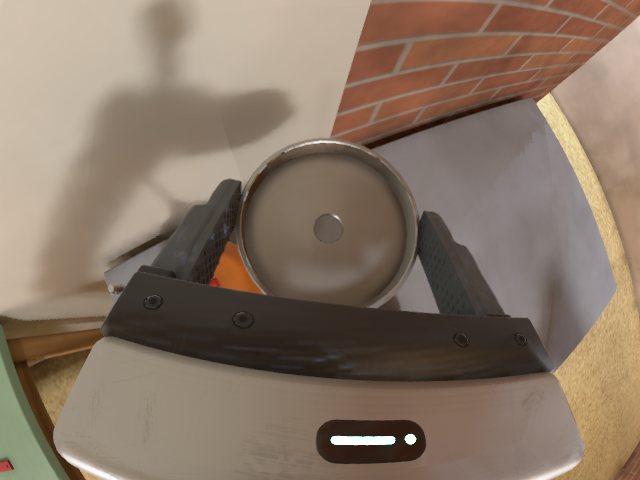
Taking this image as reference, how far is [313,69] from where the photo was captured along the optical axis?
269 mm

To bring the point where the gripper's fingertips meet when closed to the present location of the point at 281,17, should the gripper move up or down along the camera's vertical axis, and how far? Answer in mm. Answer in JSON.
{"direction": "up", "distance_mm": 157}

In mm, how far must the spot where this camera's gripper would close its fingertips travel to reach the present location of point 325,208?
8

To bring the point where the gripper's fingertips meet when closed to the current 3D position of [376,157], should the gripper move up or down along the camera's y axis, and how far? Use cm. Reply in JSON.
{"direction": "up", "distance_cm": 3.0}

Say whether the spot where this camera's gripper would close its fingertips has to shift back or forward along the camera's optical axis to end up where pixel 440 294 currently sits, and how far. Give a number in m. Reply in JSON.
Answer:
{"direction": "back", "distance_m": 0.033}

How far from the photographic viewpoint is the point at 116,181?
0.271m

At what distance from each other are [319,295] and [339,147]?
8.0 centimetres

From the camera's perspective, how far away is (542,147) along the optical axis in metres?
0.590

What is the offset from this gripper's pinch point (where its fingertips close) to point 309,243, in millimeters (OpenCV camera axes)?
(-12, 16, 3)

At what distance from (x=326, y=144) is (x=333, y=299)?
0.269ft

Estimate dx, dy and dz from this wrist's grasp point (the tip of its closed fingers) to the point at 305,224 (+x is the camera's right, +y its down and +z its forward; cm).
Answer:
(-1.4, 0.7, 0.4)

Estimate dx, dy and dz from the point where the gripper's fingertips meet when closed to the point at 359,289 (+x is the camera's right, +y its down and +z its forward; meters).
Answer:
(0.014, 0.040, 0.002)

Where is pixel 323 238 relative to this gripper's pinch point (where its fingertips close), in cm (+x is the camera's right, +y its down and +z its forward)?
(-0.1, 1.2, 33.0)

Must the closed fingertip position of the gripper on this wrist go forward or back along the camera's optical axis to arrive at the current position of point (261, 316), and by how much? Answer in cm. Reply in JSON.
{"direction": "back", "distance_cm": 9.1}

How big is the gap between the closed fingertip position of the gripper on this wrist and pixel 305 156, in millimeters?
37

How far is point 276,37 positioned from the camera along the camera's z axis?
0.671 feet

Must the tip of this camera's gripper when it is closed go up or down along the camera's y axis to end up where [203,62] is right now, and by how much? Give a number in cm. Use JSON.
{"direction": "up", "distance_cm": 12.5}

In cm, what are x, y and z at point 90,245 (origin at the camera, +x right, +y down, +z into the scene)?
(-34.6, 0.8, 35.8)

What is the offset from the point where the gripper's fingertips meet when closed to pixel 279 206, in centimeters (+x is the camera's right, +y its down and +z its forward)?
(-2.8, -0.3, 0.5)

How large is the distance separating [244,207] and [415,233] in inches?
3.47
